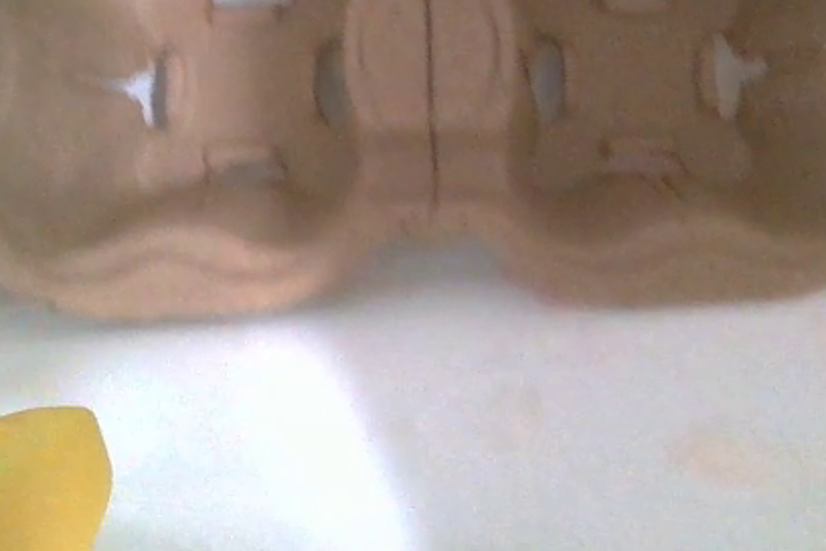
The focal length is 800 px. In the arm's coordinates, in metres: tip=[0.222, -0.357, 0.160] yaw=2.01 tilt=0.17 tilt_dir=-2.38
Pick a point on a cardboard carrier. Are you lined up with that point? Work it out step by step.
Cardboard carrier: pixel (432, 57)
Going straight down, the gripper lands at: (527, 140)
Gap right in the image: about -0.026 m
Gap up in the image: about 0.024 m
Image right, in the arm's axes = (cos(yaw), sin(yaw)) = (cos(2.01), sin(2.01)) = (-0.425, 0.905)
Image up, in the arm's axes = (-sin(yaw), cos(yaw)) = (-0.905, -0.425)
Move = gap right * image right + gap up * image up = -0.026 * (-0.425, 0.905) + 0.024 * (-0.905, -0.425) = (-0.011, -0.034) m
Goal = tip + move = (0.222, -0.357) + (-0.011, -0.034) = (0.211, -0.391) m
Length of the move = sqrt((-0.011)^2 + (-0.034)^2) = 0.036 m
Lined up (within 0.02 m)? 0.036 >= 0.02, so no
